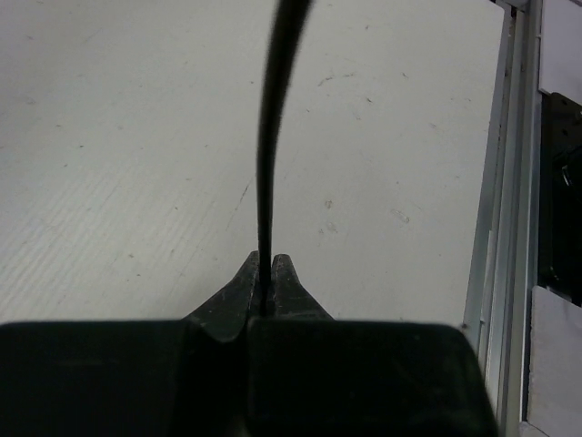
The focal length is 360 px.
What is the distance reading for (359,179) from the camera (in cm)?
23.9

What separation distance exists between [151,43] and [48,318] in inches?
7.08

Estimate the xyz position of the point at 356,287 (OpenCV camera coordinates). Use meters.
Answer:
(0.042, 0.038, 0.207)

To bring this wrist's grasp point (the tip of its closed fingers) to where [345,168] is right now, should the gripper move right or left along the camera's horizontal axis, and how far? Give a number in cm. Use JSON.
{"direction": "right", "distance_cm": 4.6}

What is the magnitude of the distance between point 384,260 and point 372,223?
0.03 meters

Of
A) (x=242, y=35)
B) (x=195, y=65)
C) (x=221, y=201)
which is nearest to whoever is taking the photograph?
(x=221, y=201)

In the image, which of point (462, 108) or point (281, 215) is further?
point (462, 108)

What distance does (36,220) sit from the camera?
6.85 inches

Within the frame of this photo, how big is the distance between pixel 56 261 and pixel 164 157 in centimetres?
7.8

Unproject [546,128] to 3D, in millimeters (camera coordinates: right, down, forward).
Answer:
(235, -83, 317)

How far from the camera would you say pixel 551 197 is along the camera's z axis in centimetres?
27.9

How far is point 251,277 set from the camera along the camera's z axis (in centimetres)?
11.3

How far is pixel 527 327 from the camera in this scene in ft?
0.76

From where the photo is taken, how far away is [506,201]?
27.5 cm

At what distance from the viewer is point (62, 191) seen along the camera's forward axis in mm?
183

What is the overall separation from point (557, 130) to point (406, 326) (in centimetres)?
37.4

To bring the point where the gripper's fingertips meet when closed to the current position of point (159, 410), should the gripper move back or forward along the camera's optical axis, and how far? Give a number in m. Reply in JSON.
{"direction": "back", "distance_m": 0.117}

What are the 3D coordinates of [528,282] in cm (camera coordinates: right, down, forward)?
(17.0, 4.2, 24.5)

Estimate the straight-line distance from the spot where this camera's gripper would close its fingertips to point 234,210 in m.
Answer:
0.07

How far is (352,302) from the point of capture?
0.666 feet

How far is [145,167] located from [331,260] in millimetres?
119

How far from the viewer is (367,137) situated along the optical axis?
0.26 meters

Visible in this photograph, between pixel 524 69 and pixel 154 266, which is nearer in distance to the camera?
pixel 154 266

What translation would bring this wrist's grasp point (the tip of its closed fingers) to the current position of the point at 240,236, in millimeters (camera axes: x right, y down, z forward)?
(-19, -9, 51)

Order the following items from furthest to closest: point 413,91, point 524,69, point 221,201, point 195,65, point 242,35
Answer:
point 524,69 → point 413,91 → point 242,35 → point 195,65 → point 221,201

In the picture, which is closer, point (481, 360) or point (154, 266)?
point (154, 266)

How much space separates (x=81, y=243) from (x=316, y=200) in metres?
0.13
